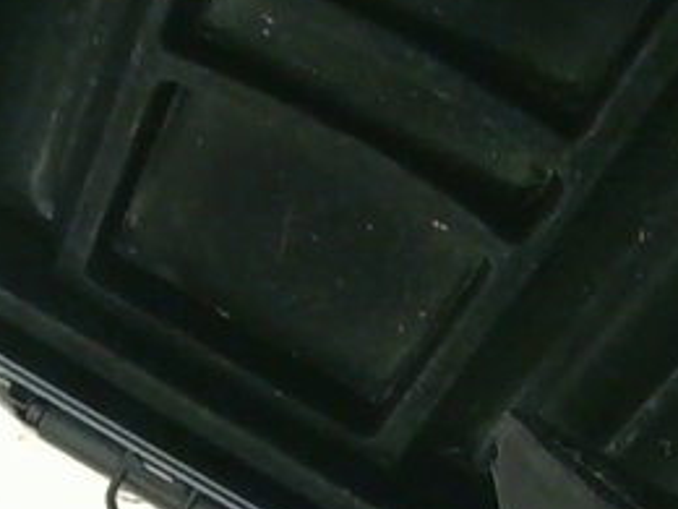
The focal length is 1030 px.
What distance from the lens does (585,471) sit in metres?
0.116

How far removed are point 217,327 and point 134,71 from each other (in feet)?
0.264

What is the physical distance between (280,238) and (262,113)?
4.1 centimetres

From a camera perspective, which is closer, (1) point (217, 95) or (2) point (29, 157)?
(1) point (217, 95)

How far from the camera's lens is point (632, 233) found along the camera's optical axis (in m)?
0.253

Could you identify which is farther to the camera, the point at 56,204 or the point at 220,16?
the point at 56,204

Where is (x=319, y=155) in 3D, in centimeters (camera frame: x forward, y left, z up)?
(26.8, 0.6, 2.6)

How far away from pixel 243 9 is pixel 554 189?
0.286 ft

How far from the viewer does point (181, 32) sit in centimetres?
25.3

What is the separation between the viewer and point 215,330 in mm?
294

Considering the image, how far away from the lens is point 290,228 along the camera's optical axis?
0.281 m

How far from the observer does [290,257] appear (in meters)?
0.285

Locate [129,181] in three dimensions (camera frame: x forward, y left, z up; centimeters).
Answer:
(28.0, 5.8, 2.0)

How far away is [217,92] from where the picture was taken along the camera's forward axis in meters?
0.255

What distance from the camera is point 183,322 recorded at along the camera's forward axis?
0.957 feet

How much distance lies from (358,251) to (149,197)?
0.061 meters

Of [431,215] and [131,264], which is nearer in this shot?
[431,215]

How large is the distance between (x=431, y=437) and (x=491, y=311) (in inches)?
2.02

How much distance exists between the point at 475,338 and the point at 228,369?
2.84 inches

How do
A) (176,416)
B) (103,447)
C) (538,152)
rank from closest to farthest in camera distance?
(538,152) → (176,416) → (103,447)

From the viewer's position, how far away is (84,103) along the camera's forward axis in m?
0.279

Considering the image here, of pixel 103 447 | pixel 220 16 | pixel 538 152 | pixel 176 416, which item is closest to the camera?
pixel 538 152

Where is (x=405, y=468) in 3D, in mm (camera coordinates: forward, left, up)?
(289, -18, -60)
